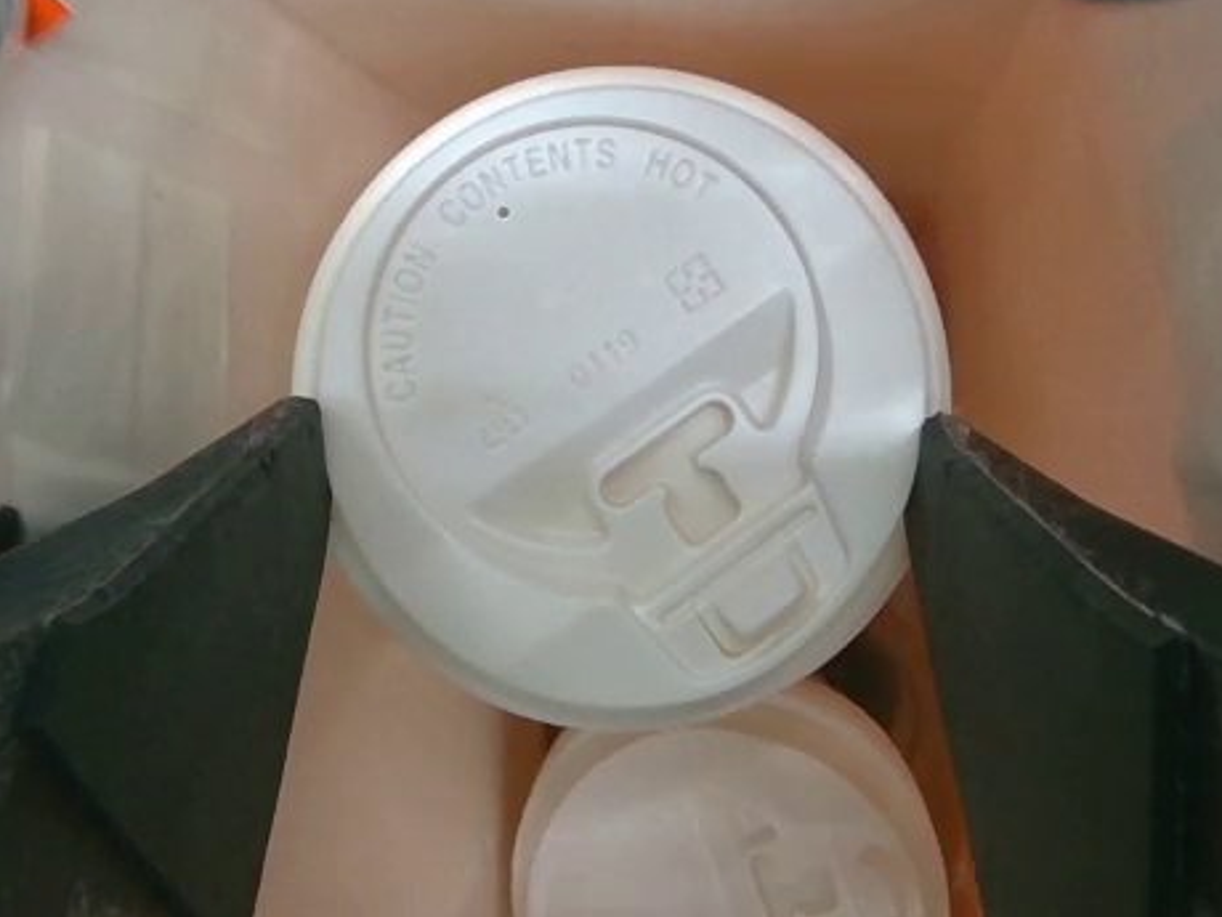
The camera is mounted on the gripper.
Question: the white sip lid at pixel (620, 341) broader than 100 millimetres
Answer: no

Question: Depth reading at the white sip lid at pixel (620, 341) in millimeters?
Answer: 142

